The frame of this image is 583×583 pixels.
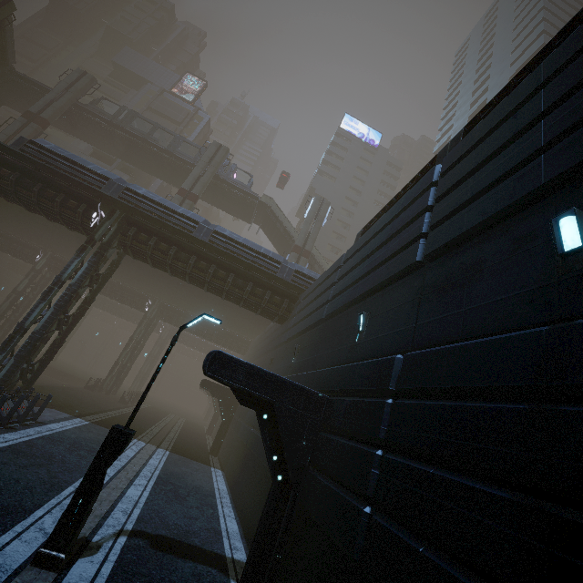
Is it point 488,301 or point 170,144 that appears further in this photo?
point 170,144

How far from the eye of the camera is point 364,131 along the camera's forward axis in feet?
216

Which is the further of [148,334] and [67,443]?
[148,334]

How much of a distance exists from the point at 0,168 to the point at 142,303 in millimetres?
20792

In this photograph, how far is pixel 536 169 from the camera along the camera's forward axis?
4785 millimetres

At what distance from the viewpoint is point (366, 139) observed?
65.0 metres

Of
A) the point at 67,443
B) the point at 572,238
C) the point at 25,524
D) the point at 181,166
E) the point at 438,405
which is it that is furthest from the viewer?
the point at 181,166

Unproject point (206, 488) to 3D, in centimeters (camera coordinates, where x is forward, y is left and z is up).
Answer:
(1398, 408, -946)

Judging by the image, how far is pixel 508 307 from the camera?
437 cm

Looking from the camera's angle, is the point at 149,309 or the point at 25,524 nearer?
the point at 25,524

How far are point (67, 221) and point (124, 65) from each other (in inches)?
2185

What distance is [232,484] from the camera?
49.8 feet

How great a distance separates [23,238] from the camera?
3412cm

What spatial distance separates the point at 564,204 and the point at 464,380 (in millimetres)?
2958

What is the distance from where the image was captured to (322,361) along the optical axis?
35.4ft

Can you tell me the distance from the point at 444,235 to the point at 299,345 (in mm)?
9764

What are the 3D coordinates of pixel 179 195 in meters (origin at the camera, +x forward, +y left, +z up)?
(31.45, 12.04, 10.37)

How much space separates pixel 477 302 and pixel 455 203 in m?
2.80

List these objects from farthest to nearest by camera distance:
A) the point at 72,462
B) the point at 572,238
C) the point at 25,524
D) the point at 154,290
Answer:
the point at 154,290 → the point at 72,462 → the point at 25,524 → the point at 572,238

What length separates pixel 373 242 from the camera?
10758mm

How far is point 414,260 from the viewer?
721cm

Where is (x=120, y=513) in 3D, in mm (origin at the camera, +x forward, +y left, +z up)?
(8539, 5003, -6498)

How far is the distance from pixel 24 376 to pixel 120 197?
11444mm
